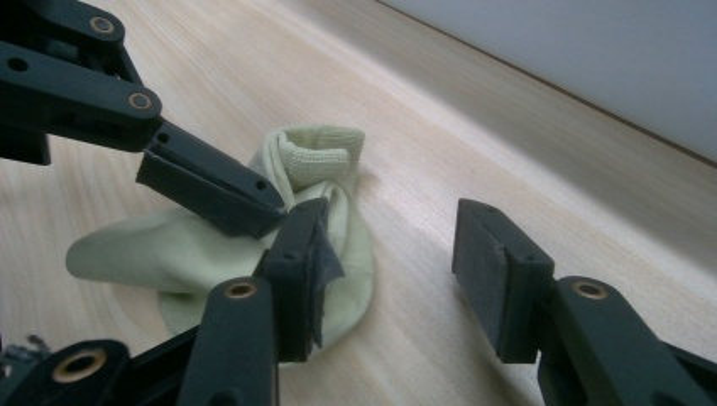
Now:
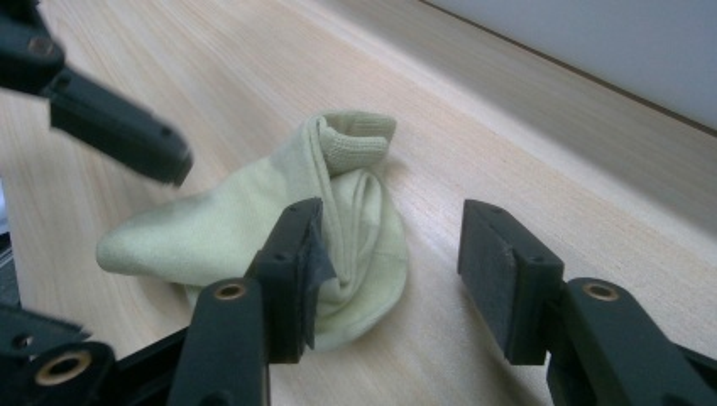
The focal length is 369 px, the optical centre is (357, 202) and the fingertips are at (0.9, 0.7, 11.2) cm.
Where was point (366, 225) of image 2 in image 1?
[333, 237]
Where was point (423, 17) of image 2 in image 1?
[400, 28]
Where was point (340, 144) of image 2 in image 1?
[300, 158]
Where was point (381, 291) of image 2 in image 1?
[349, 303]
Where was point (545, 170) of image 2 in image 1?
[511, 180]
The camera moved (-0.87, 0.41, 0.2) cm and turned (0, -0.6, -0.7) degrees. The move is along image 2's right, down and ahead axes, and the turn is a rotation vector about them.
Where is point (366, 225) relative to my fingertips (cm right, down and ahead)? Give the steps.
Same point in image 1: (333, 237)
Lens distortion: small
Without the rotation = (333, 237) rotated by (0, 0.6, 0.7) degrees = (336, 237)
Parallax in x = 336 - 366 = -30 px
Pixels from centre = 336 - 357 = -21 px
Depth = (focal length · move right - pixels from centre · move ahead) / parallax = (369 · (-0.87) - (-21) · 0.2) / (-30) = (-321.03 - (-4.2)) / (-30) = -316.83 / (-30) = 10.6 cm
Right of the camera = (x - centre x) · depth / focal length = (366 - 357) · 10.6 / 369 = 0.3 cm
Down from the camera = (y - centre y) · depth / focal length = (225 - 202) · 10.6 / 369 = 0.7 cm
From the fingertips = (right, down, depth) - fingertips = (0.3, 0.7, 10.6) - (0.9, 0.7, 11.2) = (-0.6, 0.0, -0.6) cm
If I closed now, would that point be between the fingertips? yes
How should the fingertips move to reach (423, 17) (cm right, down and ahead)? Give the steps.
Same point in image 1: (400, 28)
Lens distortion: small
Without the rotation = (400, 28) rotated by (0, 0.6, 0.7) degrees = (406, 28)
Parallax in x = 406 - 423 = -17 px
Pixels from centre = 406 - 357 = 49 px
Depth = (focal length · move right - pixels from centre · move ahead) / parallax = (369 · (-0.87) - 49 · 0.2) / (-17) = (-321.03 - 9.8) / (-17) = -330.83 / (-17) = 19.5 cm
Right of the camera = (x - centre x) · depth / focal length = (423 - 357) · 19.5 / 369 = 3.5 cm
Down from the camera = (y - centre y) · depth / focal length = (17 - 202) · 19.5 / 369 = -9.8 cm
From the fingertips = (right, down, depth) - fingertips = (3.5, -9.8, 19.5) - (0.9, 0.7, 11.2) = (2.6, -10.5, 8.3) cm
If I closed now, would that point be between the fingertips? no
